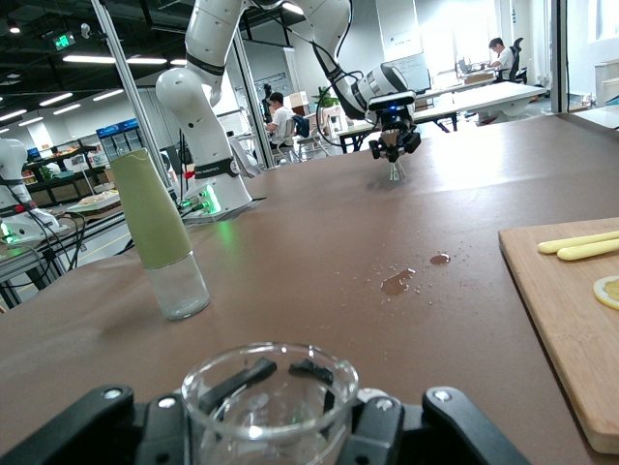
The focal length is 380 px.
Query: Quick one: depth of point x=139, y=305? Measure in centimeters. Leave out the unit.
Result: 61
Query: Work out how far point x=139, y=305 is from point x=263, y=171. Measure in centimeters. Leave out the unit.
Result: 117
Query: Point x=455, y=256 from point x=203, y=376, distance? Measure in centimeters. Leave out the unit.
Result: 45
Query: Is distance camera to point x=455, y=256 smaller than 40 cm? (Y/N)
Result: N
